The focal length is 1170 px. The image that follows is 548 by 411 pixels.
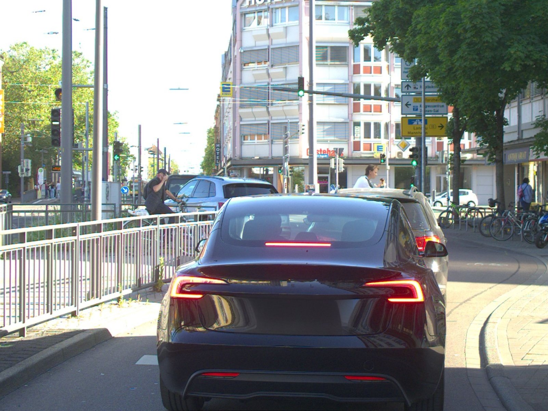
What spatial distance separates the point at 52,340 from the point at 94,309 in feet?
6.92

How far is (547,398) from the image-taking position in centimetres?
840

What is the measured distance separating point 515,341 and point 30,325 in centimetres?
459

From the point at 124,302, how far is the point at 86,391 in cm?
499

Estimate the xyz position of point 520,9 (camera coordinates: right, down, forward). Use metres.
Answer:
(7.00, -5.52, 33.45)

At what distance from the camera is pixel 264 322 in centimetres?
688

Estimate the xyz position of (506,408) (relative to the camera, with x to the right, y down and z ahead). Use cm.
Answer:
(162, 141, 824)

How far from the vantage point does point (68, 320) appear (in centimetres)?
1156

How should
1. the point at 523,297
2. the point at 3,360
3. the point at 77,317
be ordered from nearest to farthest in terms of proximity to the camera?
the point at 3,360
the point at 77,317
the point at 523,297

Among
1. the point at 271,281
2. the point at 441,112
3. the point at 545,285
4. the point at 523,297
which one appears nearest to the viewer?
the point at 271,281

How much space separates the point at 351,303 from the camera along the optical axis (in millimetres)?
6790

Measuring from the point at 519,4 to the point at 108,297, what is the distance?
18174 millimetres

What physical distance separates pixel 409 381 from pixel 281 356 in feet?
2.52

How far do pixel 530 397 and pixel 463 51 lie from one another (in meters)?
21.4

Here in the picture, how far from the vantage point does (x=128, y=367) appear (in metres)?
9.67

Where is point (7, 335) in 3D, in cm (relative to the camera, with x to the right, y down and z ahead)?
(-223, 108, 977)

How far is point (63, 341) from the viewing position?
33.7 ft

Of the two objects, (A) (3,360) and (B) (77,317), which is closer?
(A) (3,360)

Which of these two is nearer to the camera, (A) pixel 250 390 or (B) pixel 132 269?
(A) pixel 250 390

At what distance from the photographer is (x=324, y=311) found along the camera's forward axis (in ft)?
22.5

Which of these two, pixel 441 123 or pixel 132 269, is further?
pixel 441 123

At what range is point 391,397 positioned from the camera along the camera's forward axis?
6.84 m

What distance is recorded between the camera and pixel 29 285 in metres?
10.2
